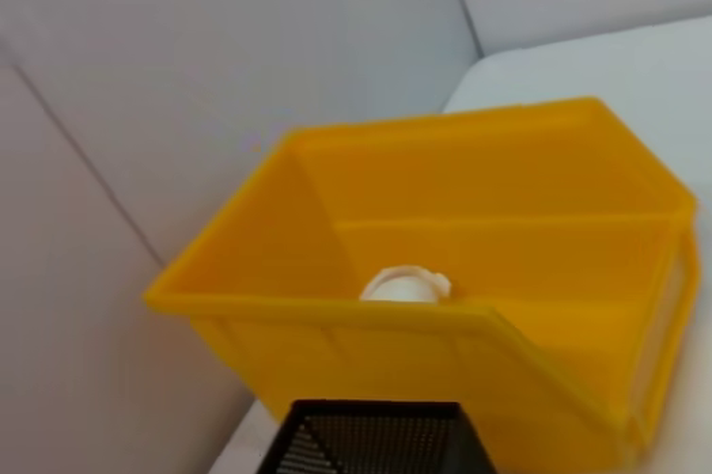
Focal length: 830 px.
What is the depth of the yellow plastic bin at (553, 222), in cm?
40.8
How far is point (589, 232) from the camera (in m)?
0.41
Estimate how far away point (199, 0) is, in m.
0.47
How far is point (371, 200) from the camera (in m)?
0.47
